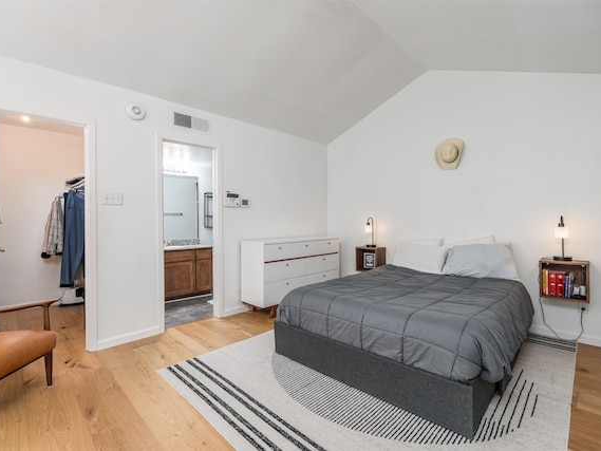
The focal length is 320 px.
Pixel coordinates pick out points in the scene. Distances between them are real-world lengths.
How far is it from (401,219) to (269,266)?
188cm

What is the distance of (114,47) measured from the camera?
2.57 meters

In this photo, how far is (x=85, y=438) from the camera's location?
5.70 feet

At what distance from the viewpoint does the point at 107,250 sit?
9.65 feet

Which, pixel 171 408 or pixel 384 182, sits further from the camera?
pixel 384 182

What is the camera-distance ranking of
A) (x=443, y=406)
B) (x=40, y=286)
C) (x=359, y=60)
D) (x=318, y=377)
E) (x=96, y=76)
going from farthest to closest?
(x=40, y=286), (x=359, y=60), (x=96, y=76), (x=318, y=377), (x=443, y=406)

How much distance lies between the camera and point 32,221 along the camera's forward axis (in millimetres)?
4243

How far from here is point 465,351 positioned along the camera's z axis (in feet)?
5.46

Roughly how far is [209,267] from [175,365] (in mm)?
2503

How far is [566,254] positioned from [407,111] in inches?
95.1

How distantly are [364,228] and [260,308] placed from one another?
6.09ft

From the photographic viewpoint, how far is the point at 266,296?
12.2ft

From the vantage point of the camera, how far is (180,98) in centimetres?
332

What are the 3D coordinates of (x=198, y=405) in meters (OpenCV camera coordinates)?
(-0.65, 1.14, 2.02)

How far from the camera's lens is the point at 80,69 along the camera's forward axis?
2702 mm

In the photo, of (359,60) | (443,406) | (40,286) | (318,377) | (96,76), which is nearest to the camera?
(443,406)

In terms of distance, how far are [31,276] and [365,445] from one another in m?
4.67

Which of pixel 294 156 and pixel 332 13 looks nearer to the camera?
pixel 332 13

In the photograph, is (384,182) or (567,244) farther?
(384,182)

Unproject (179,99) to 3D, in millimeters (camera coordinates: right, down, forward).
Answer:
(-1258, -1308, 3326)

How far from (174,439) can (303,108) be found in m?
3.56

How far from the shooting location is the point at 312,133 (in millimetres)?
4653

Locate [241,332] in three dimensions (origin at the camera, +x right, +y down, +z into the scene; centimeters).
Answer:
(-61, 111, 332)
